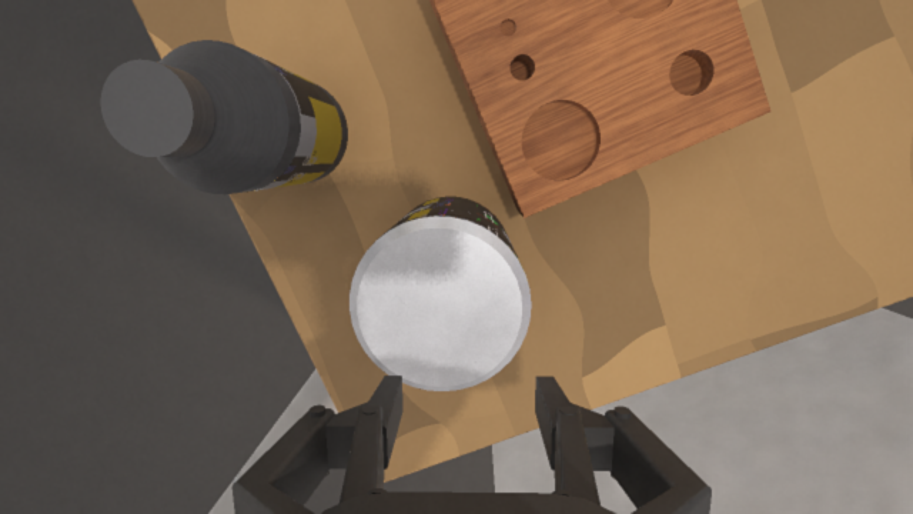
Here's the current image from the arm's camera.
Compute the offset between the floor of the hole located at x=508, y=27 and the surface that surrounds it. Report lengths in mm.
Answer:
3
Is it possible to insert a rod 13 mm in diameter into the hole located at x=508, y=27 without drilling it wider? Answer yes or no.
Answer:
no
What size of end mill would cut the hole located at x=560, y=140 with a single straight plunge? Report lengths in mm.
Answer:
40
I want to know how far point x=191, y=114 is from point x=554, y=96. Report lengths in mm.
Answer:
163
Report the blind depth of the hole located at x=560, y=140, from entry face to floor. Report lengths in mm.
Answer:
9
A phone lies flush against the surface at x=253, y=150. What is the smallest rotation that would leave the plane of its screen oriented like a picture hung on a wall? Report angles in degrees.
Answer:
32
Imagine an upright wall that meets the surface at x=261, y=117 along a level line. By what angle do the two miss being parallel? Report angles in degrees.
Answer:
32
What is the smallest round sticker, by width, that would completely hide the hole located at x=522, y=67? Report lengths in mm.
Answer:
12
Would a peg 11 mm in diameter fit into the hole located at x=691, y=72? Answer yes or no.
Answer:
yes
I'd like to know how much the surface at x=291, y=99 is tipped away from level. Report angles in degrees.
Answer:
89
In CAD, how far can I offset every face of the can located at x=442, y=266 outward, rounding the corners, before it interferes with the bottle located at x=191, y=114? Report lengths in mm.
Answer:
51
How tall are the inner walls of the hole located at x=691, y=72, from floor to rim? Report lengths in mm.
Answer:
13
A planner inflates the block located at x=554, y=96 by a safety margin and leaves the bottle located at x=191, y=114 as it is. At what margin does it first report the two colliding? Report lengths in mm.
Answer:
71
